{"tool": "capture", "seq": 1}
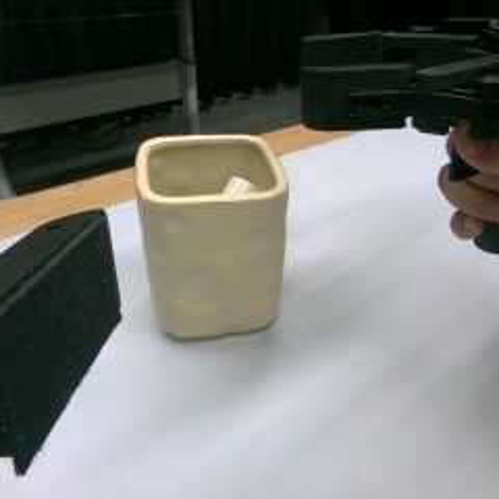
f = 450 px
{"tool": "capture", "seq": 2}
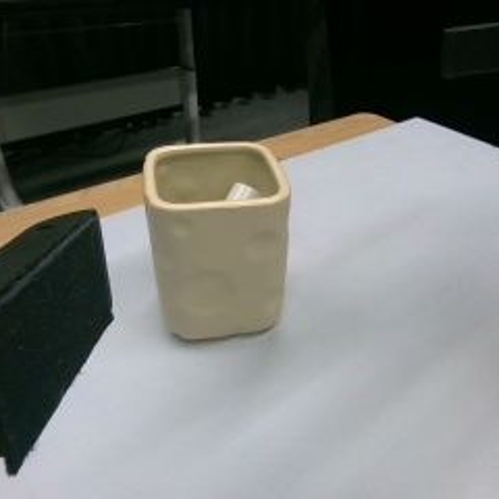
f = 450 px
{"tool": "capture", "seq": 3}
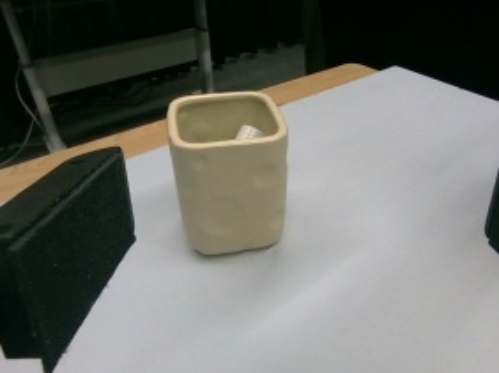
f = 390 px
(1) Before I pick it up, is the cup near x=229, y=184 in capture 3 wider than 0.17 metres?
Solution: No
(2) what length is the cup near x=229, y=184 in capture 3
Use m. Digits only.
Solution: 0.126
